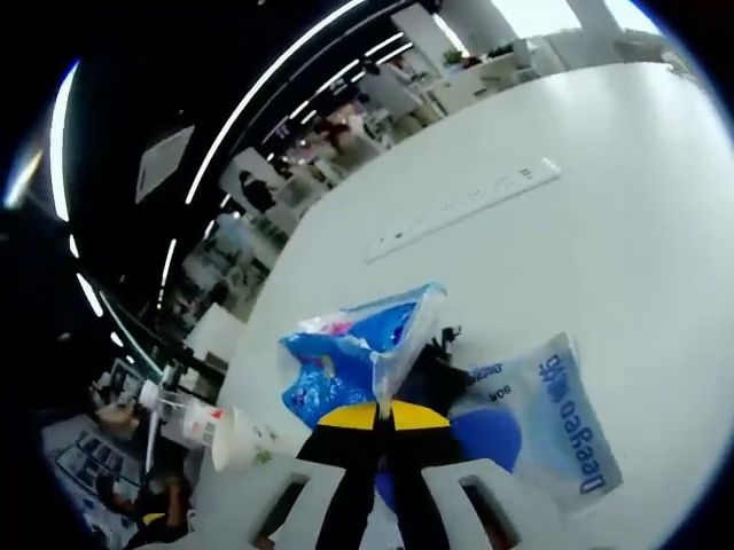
Tell me the distance from the camera to the spot at column 554, row 149. (Unit: inches) -> 9.2 inches
How far is the spot at column 553, row 284 from where the picture was taken? (Unit: inches) -> 6.1 inches
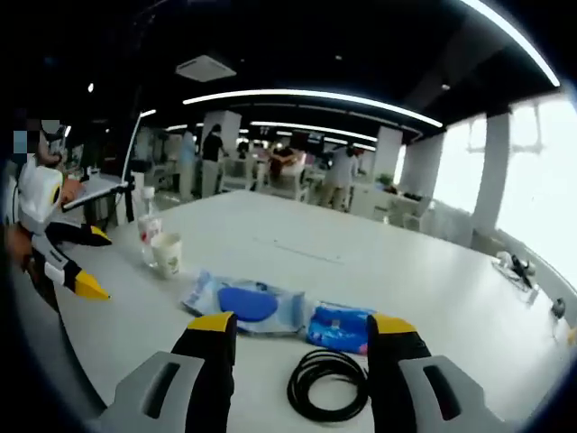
Tell me the distance from the camera to the spot at column 334, row 159. (Unit: inches) -> 104.3 inches
How far is the spot at column 376, row 302 from where the picture was taken? (Unit: inches) -> 14.8 inches
